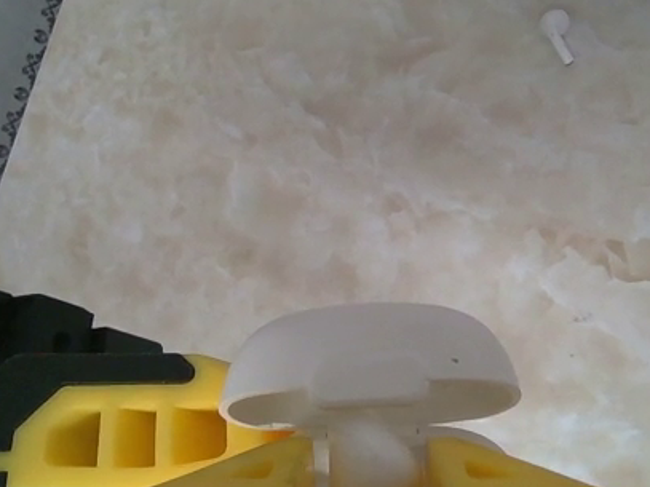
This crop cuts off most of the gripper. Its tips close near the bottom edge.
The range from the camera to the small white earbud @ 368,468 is 9 cm.
